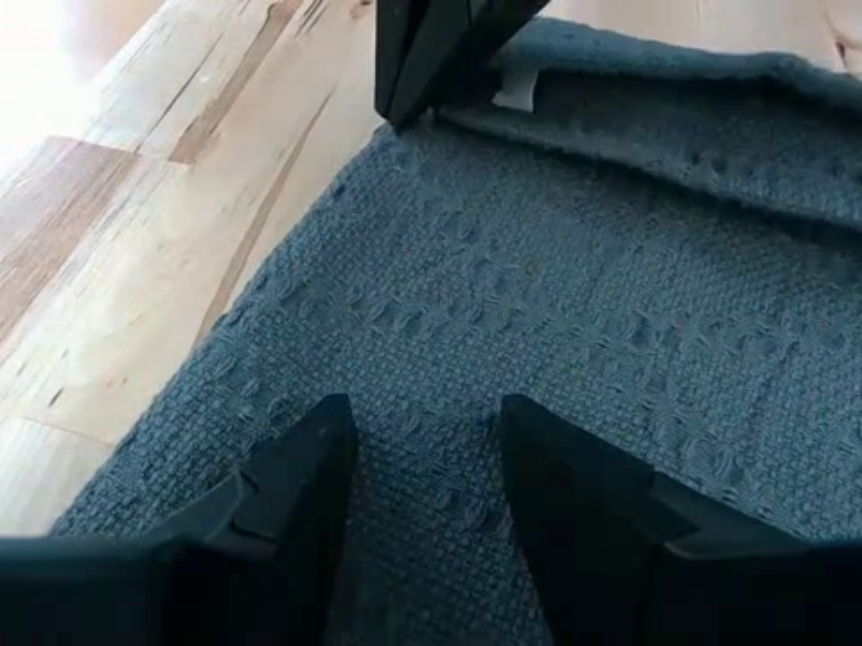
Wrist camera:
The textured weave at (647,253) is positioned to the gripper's right.
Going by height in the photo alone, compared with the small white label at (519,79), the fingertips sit lower.
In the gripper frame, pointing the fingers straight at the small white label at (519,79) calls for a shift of 2.7 cm to the right and 6.5 cm up.
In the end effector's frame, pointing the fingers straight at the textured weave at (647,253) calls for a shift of 4.8 cm to the right and 2.7 cm up.
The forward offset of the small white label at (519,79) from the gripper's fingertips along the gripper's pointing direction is 7.0 cm.
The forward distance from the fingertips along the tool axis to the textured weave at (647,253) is 2.8 cm.
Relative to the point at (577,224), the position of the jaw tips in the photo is lower.
